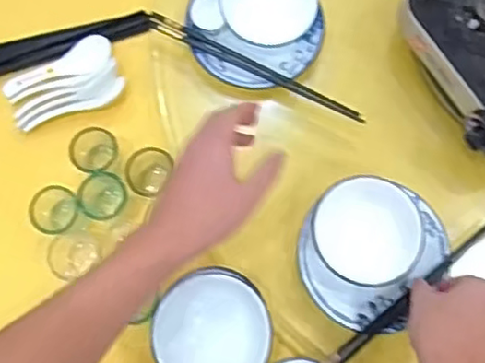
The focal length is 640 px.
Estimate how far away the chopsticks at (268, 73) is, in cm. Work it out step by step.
Edge pixels: (150, 18), (360, 113)
True span: about 26.9 cm
Apparent span = sqrt((360 - 150)^2 + (113 - 18)^2) = 230 px
Depth = focal length * true span / apparent span = 640 * 26.9 / 230 = 74.9 cm
